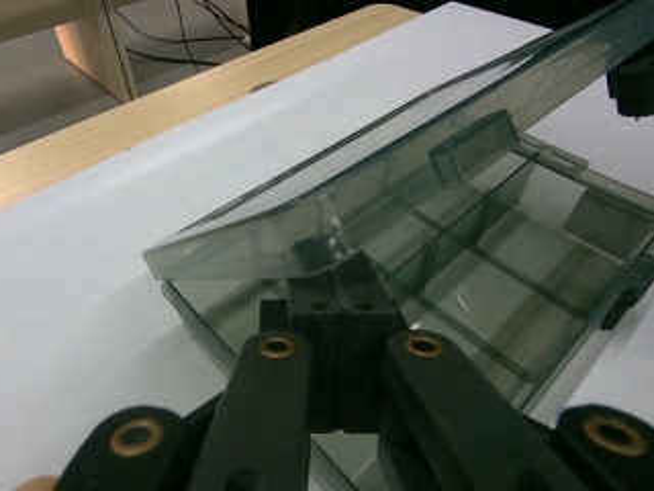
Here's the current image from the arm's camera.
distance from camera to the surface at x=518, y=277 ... 238 millimeters
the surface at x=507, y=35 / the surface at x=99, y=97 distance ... 1637 millimeters
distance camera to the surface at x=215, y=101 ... 393 millimeters
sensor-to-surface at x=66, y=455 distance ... 167 millimeters
